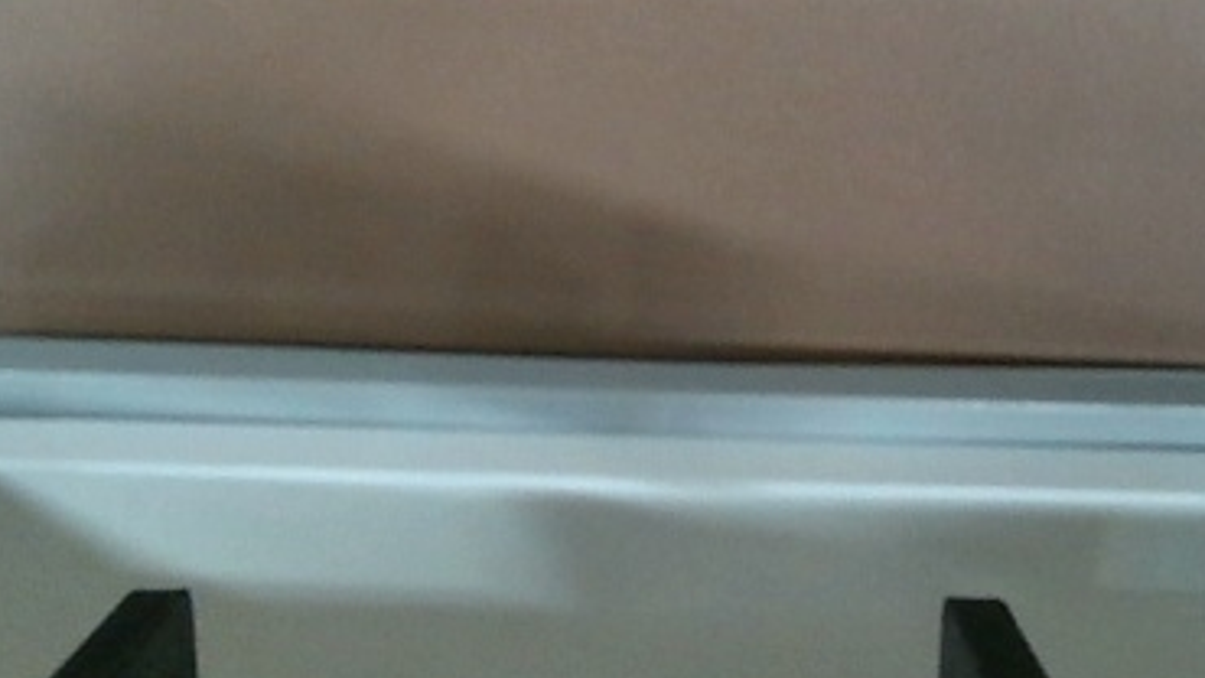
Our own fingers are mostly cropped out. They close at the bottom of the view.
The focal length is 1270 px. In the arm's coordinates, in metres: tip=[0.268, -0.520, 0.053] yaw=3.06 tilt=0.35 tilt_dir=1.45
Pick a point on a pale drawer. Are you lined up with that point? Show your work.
Pale drawer: at (672, 532)
Going straight down, the gripper lands at: (569, 664)
Gap right in the picture ~ 0.014 m
Gap up in the picture ~ -0.011 m, after correcting for the viewing angle (in raw pixels, the point is above the landing spot)
Picture right, in the arm's axes = (cos(yaw), sin(yaw)) = (cos(3.06), sin(3.06)) = (-0.997, 0.082)
Picture up, in the arm's axes = (-sin(yaw), cos(yaw)) = (-0.082, -0.997)
Move = gap right * picture right + gap up * picture up = 0.014 * (-0.997, 0.082) + (-0.011) * (-0.082, -0.997) = (-0.013, 0.012) m
Target = tip + move = (0.268, -0.520) + (-0.013, 0.012) = (0.255, -0.508) m
Distance to move = sqrt((-0.013)**2 + 0.012**2) = 0.018 m
Lined up (within 0.02 m)? 0.018 < 0.02, so yes
